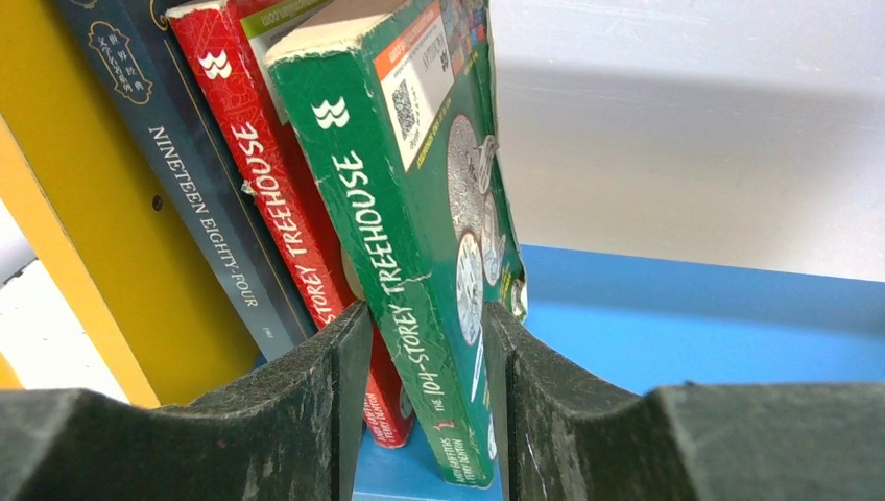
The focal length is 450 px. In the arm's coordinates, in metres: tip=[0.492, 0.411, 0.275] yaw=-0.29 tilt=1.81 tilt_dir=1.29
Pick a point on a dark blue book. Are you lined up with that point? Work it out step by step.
Dark blue book: pixel (121, 31)
Going straight down, the gripper lands at: (425, 309)
Error right in the image ≈ -0.074 m
Error up in the image ≈ 0.005 m
Image right, in the arm's axes = (cos(yaw), sin(yaw)) = (cos(-0.29), sin(-0.29)) = (0.958, -0.286)
Image up, in the arm's axes = (-sin(yaw), cos(yaw)) = (0.286, 0.958)
Move = error right * image right + error up * image up = -0.074 * (0.958, -0.286) + 0.005 * (0.286, 0.958) = (-0.069, 0.026) m
Goal = tip + move = (0.492, 0.411) + (-0.069, 0.026) = (0.423, 0.437) m
Length of the move = sqrt((-0.069)^2 + 0.026^2) = 0.074 m
Lined up (within 0.02 m)? 0.074 >= 0.02, so no
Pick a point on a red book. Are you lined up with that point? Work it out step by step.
Red book: pixel (225, 30)
Going straight down, the gripper lands at: (425, 309)
Error right in the image ≈ -0.051 m
Error up in the image ≈ 0.009 m
Image right, in the arm's axes = (cos(yaw), sin(yaw)) = (cos(-0.29), sin(-0.29)) = (0.958, -0.286)
Image up, in the arm's axes = (-sin(yaw), cos(yaw)) = (0.286, 0.958)
Move = error right * image right + error up * image up = -0.051 * (0.958, -0.286) + 0.009 * (0.286, 0.958) = (-0.046, 0.023) m
Goal = tip + move = (0.492, 0.411) + (-0.046, 0.023) = (0.446, 0.434) m
Length of the move = sqrt((-0.046)^2 + 0.023^2) = 0.051 m
Lined up (within 0.02 m)? 0.051 >= 0.02, so no
